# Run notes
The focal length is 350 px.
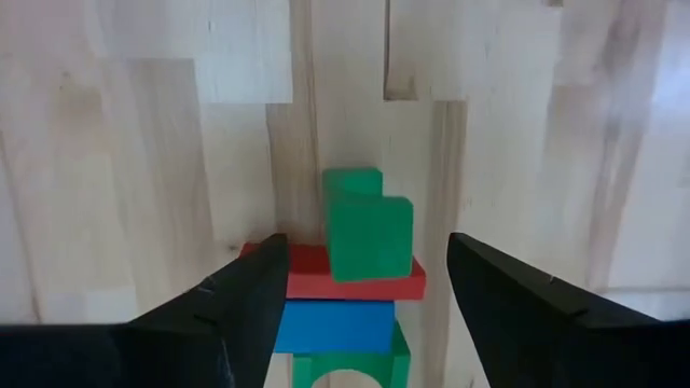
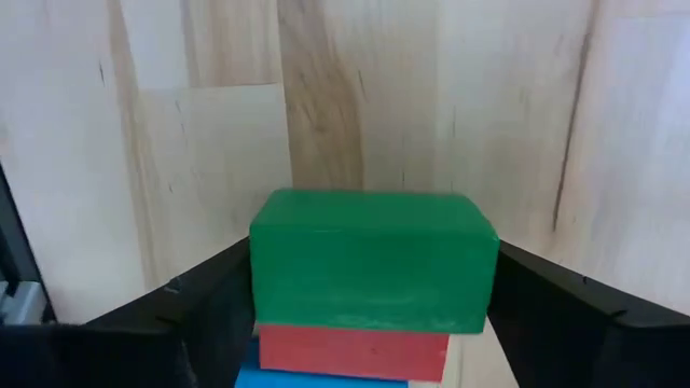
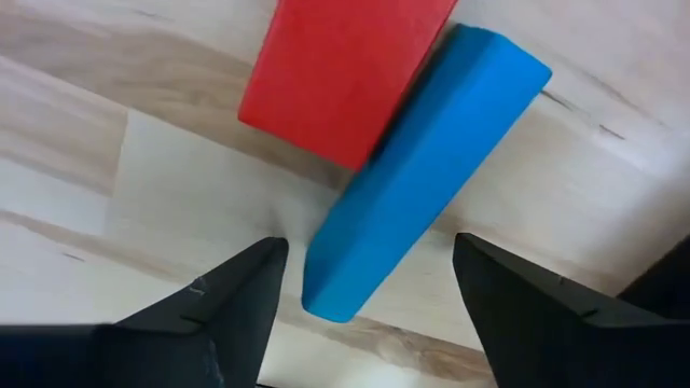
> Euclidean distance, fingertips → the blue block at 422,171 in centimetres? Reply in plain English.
It measures 4.0 cm.
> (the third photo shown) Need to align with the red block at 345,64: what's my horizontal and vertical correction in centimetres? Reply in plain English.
About 1.0 cm left and 5.5 cm up.
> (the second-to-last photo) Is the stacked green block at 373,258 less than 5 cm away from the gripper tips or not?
yes
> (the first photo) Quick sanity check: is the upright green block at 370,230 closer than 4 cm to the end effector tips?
yes
